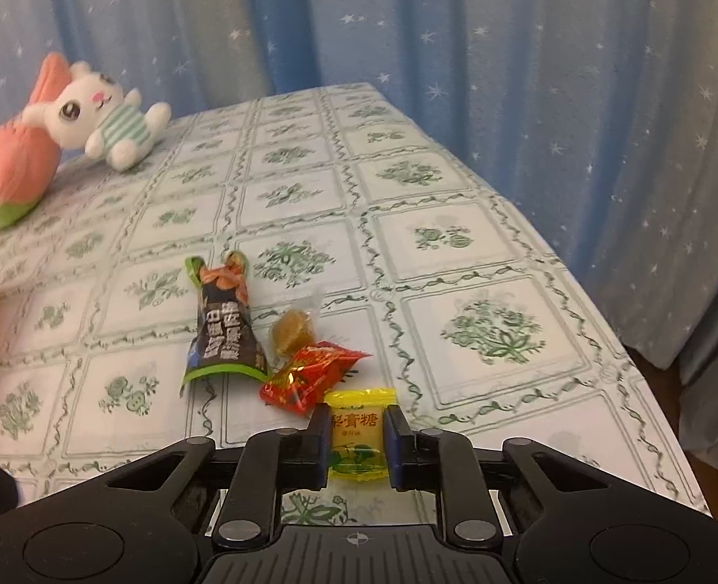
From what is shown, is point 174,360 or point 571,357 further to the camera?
point 174,360

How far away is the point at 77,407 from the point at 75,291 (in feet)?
0.40

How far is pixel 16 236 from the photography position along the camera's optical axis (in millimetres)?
375

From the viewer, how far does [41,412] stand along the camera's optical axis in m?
0.19

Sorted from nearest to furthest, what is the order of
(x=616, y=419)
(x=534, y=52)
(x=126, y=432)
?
(x=616, y=419)
(x=126, y=432)
(x=534, y=52)

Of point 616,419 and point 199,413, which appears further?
point 199,413

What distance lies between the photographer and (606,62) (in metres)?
0.50

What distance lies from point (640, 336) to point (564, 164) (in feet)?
2.21

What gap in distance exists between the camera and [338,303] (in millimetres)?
233

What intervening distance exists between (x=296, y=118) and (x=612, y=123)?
57.5 cm

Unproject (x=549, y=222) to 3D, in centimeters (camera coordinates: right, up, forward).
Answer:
(39.9, 15.1, 77.1)

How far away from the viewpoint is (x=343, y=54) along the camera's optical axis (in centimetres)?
62.0

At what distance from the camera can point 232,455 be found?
0.278 feet

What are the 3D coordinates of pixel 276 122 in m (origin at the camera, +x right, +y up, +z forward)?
(-0.106, 0.221, 0.484)

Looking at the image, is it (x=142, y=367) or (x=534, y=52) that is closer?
(x=142, y=367)

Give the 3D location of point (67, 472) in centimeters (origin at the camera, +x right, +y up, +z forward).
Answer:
(-15.7, -9.4, 15.7)

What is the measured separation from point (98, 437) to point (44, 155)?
445 millimetres

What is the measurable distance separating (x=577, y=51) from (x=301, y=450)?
727 millimetres

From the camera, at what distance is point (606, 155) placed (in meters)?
0.65

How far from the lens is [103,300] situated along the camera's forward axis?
0.26 metres

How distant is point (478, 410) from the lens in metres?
0.17

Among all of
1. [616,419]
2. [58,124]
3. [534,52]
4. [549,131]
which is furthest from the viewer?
[549,131]

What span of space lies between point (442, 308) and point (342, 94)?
1.493 ft
